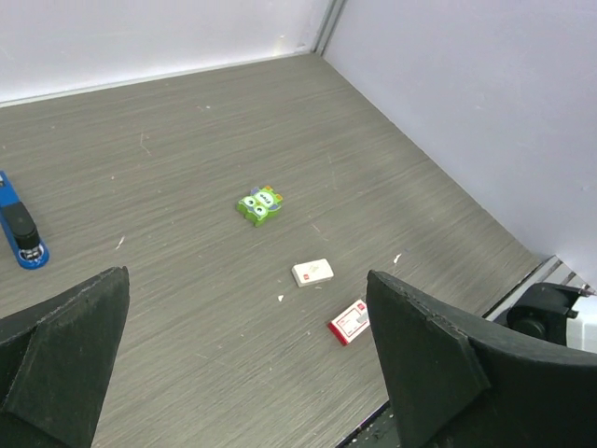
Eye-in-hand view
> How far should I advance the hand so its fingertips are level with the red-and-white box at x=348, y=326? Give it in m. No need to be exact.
0.17 m.
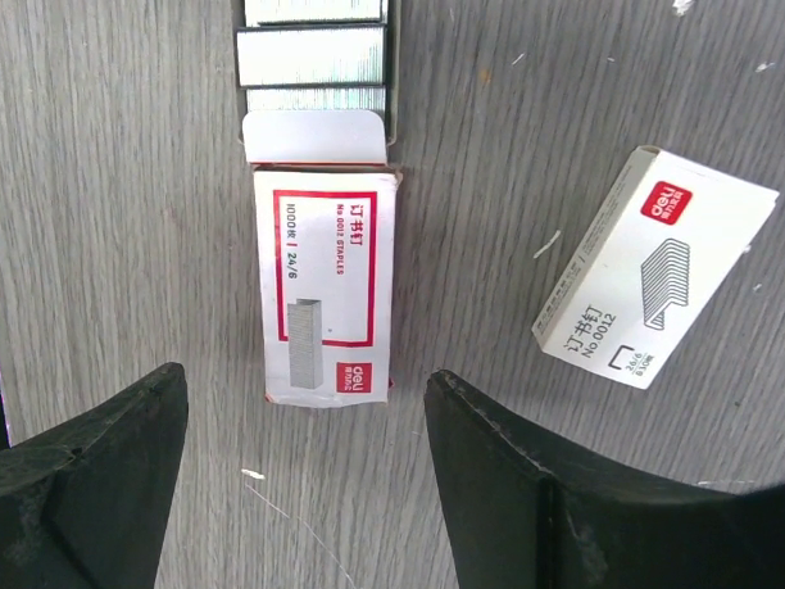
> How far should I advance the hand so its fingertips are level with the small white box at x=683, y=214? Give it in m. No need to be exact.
0.02 m.
